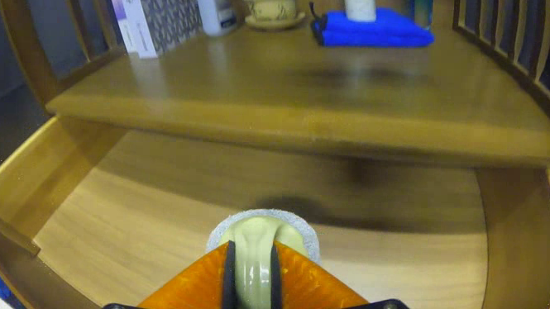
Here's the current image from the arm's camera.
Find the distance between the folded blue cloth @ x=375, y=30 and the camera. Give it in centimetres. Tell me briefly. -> Depth: 27.3 cm.
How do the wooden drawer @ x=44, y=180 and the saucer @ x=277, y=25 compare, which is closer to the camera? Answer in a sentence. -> The nearer one is the wooden drawer.
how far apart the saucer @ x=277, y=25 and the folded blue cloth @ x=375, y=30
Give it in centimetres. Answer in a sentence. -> It's about 13.6 cm.
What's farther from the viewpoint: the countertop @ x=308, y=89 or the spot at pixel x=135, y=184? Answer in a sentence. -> The spot at pixel x=135, y=184 is further.
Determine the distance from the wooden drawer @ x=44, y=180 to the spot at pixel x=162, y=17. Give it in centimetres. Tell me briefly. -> Around 29.5 cm, point to point.
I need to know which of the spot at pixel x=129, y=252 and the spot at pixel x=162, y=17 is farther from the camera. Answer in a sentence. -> The spot at pixel x=162, y=17 is farther.
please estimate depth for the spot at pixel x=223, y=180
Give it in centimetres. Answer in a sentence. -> The camera is 29.4 cm from the spot at pixel x=223, y=180.
